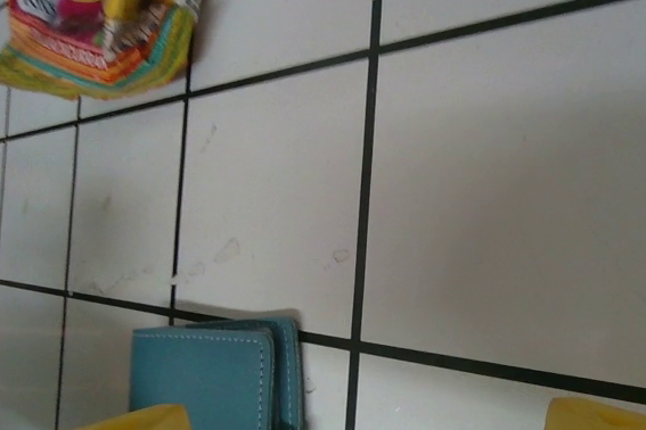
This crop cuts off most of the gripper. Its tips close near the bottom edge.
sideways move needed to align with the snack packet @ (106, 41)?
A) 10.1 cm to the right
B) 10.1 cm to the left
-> B
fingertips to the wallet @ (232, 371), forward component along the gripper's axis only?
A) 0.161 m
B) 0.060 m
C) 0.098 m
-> B
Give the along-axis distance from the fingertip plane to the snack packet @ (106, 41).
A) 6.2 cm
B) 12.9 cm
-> B
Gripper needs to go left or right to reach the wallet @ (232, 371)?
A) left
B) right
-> A
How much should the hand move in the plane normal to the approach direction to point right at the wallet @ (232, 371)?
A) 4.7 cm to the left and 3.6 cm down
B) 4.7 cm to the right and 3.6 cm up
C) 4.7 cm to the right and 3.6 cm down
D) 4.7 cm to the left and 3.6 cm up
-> A
